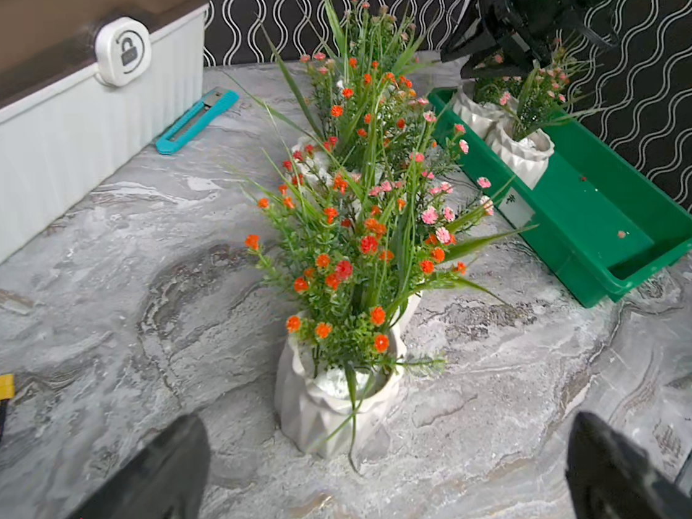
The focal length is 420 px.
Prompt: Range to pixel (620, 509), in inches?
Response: 3.1 in

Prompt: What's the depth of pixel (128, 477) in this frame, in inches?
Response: 3.1 in

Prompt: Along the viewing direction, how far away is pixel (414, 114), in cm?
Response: 35.5 cm

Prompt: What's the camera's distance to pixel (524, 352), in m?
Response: 0.420 m

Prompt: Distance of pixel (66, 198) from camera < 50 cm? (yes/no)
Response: yes

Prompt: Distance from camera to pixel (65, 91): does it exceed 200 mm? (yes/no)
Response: yes

